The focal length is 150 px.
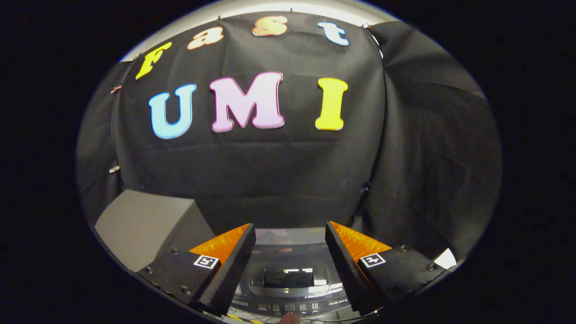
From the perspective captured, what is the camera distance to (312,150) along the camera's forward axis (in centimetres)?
74.5

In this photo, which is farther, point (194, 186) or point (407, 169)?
point (194, 186)

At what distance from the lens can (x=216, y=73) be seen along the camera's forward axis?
0.513 meters

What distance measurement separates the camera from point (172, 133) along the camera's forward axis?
596 mm

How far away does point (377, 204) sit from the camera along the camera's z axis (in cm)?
78.2

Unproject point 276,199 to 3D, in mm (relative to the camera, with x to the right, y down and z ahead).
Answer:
(-82, 209, 836)

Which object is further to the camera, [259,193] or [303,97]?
[259,193]

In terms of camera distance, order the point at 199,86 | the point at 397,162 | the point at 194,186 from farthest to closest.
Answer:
the point at 194,186 > the point at 397,162 > the point at 199,86

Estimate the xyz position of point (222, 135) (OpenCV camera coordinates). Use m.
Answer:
(-0.335, -0.187, 0.661)

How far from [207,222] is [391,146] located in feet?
4.274

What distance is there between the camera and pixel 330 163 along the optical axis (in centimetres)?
78.2

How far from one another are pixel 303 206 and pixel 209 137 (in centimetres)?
70.4

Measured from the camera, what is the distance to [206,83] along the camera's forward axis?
1.735 ft

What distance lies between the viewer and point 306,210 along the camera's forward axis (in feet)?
2.927

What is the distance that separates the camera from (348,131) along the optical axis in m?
0.719

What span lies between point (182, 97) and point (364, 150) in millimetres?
1063

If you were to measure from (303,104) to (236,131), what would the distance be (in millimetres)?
354

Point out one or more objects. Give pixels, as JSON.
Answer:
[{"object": "grey box", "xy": [146, 225]}, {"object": "washing machine", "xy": [288, 287]}]
